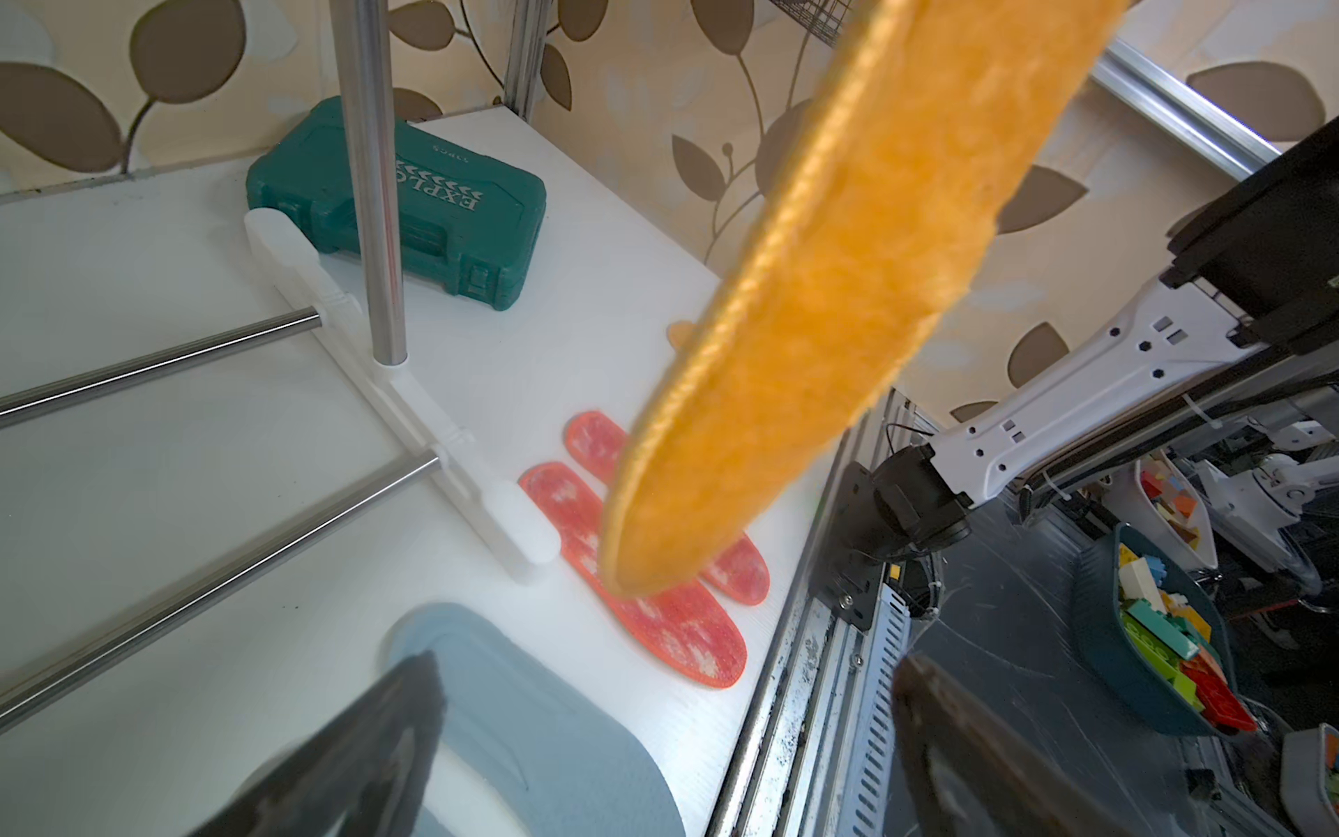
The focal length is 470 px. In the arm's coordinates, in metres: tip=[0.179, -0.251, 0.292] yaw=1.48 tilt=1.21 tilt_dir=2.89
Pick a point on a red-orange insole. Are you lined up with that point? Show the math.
Red-orange insole: pixel (681, 623)
Where the gripper would land, going straight down: (499, 792)
Error right in the image ~ 0.125 m
Error up in the image ~ 0.110 m
Image right, in the arm's axes = (cos(yaw), sin(yaw)) = (cos(1.48), sin(1.48)) = (0.091, 0.996)
Image up, in the arm's axes = (-sin(yaw), cos(yaw)) = (-0.996, 0.091)
Move = error right * image right + error up * image up = 0.125 * (0.091, 0.996) + 0.110 * (-0.996, 0.091) = (-0.098, 0.135) m
New position = tip + move = (0.179, -0.251) + (-0.098, 0.135) = (0.081, -0.116) m
Distance to move = sqrt((-0.098)**2 + 0.135**2) = 0.167 m
Lined up (within 0.02 m)? 0.167 >= 0.02, so no
